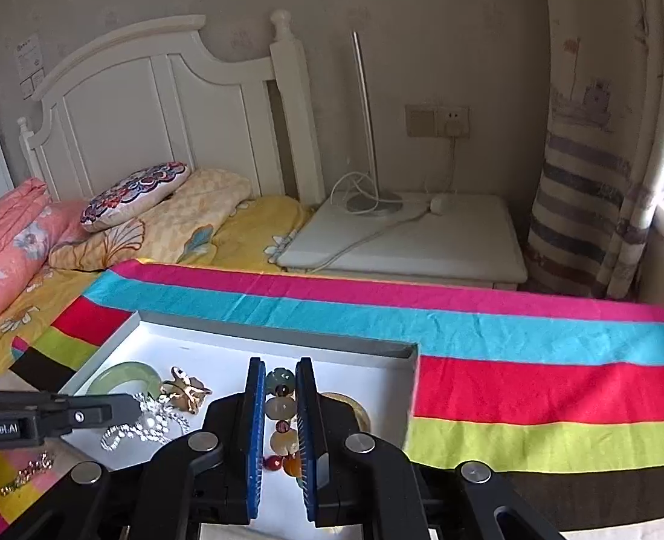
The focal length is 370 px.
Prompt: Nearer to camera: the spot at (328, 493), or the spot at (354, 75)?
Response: The spot at (328, 493).

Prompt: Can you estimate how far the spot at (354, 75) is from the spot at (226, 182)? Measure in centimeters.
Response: ~49.7 centimeters.

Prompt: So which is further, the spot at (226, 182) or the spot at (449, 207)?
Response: The spot at (226, 182).

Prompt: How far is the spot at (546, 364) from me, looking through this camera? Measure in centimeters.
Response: ~28.4 centimeters.

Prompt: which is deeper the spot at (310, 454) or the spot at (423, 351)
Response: The spot at (423, 351).

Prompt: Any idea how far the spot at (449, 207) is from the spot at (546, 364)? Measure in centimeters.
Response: ~68.9 centimeters.

